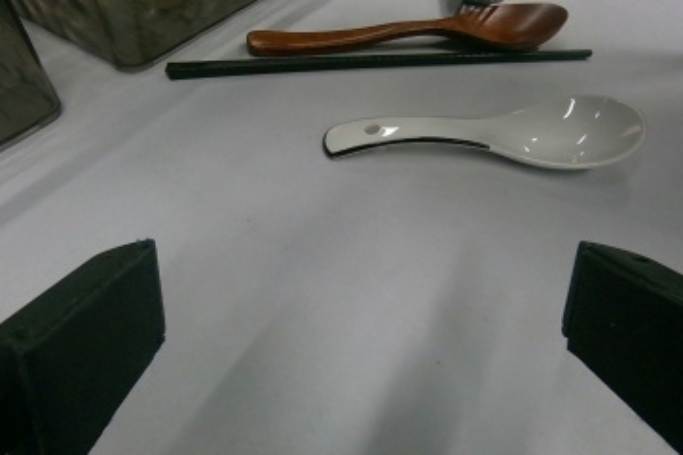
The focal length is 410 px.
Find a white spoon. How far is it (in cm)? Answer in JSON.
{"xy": [570, 133], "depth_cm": 18.1}
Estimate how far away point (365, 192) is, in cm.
16.6
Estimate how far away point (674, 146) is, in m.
0.203
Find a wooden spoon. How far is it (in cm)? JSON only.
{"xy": [505, 27], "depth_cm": 22.7}
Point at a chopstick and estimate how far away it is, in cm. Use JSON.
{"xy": [209, 69], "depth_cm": 19.6}
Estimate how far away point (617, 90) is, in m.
0.229
